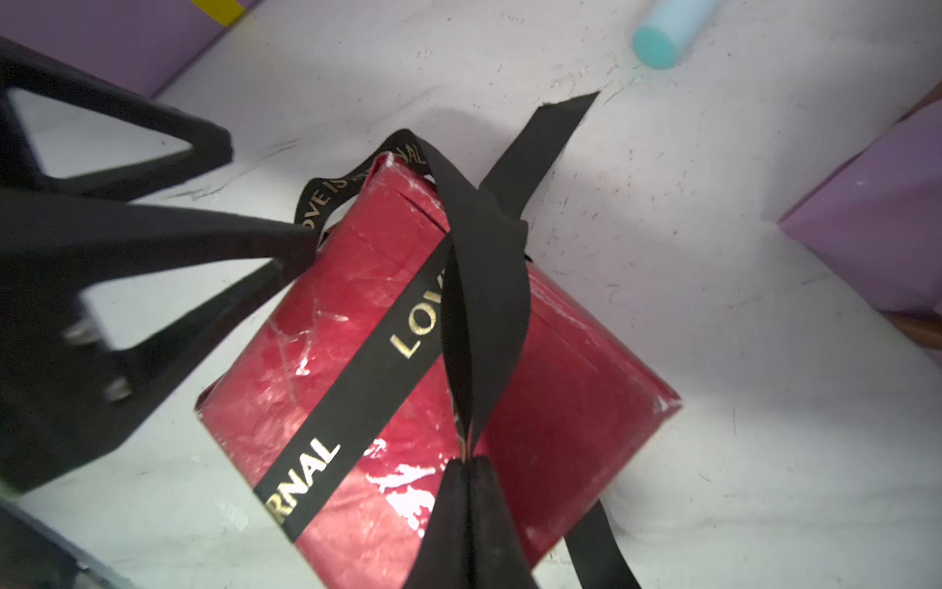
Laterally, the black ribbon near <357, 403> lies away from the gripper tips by 4 cm left.
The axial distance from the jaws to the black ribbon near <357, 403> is 3 cm.
